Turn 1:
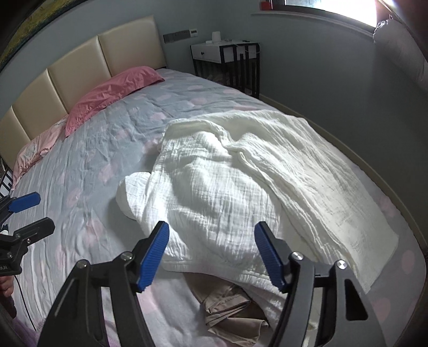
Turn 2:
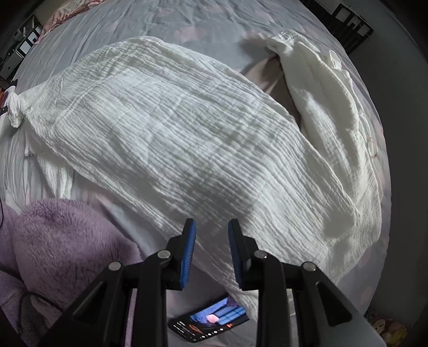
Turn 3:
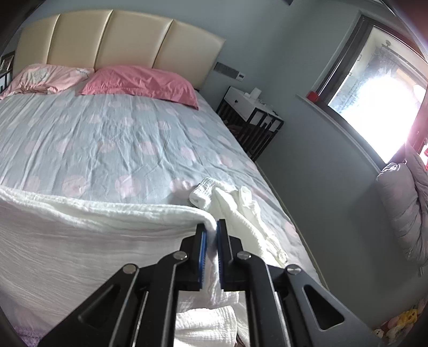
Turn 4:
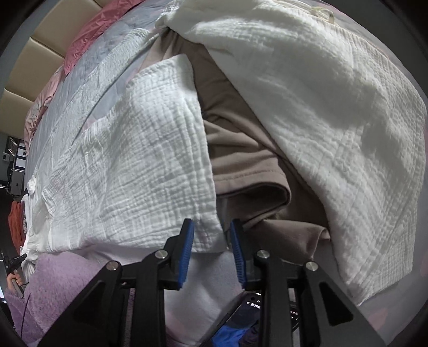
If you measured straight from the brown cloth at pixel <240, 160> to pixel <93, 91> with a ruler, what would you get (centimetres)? 36.9
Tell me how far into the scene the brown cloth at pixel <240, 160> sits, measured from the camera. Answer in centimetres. 12.8
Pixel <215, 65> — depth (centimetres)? 15.9
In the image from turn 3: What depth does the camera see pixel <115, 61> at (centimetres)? 80.3
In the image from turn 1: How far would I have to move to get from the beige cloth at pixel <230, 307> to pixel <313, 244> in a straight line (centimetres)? 13.7
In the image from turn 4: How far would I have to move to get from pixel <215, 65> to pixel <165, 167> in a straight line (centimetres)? 13.3
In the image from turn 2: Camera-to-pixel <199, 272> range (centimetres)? 20.0
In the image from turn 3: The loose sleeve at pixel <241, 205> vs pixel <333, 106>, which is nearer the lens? loose sleeve at pixel <241, 205>
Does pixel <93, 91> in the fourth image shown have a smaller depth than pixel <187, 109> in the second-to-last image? yes
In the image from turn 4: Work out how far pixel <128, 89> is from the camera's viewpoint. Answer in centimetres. 16.9
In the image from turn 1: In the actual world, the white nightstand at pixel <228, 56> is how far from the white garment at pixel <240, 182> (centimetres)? 117.2
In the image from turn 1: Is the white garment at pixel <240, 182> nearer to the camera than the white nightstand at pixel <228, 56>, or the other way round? white garment
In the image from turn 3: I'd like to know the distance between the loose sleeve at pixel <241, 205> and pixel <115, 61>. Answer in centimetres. 125.4
